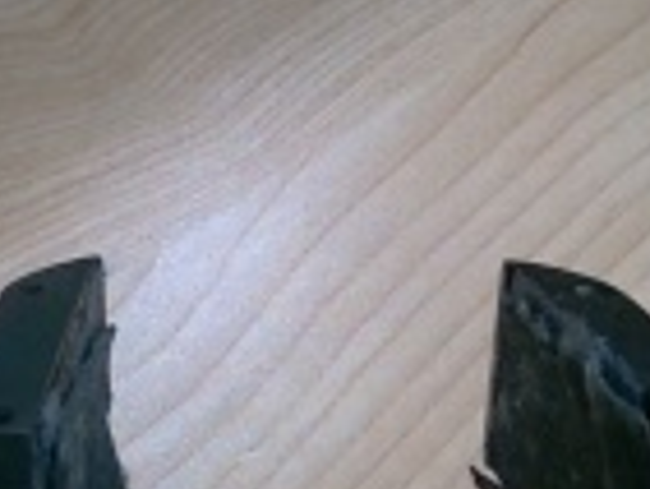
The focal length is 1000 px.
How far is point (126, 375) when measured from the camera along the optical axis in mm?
157

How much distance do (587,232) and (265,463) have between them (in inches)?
3.63

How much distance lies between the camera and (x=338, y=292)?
18.2 cm

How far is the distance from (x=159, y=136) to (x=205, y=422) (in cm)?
5.5

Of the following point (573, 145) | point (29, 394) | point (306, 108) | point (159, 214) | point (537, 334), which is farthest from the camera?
point (573, 145)

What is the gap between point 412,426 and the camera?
0.570 feet

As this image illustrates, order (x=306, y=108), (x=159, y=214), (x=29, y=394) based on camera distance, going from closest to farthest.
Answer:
(x=29, y=394), (x=159, y=214), (x=306, y=108)

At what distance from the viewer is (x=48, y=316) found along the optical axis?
0.089 metres

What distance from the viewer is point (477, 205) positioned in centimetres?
20.7

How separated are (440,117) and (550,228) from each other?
3.2 cm

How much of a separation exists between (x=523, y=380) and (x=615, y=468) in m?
0.021

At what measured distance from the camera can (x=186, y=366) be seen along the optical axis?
0.162 metres

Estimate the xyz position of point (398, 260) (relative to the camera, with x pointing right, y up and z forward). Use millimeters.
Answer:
(13, -3, 191)

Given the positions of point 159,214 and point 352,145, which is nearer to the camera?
point 159,214

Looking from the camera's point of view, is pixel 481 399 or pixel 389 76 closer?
pixel 481 399

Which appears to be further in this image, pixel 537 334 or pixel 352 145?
pixel 352 145

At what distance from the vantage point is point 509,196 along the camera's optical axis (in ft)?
0.693

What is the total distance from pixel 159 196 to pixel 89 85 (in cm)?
2.5

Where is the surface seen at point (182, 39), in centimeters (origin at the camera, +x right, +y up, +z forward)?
(-2.8, 4.0, 19.7)

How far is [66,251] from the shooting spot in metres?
0.163

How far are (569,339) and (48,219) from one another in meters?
0.101

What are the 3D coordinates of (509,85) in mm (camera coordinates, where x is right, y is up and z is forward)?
(39, 34, 228)

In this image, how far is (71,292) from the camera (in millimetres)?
96
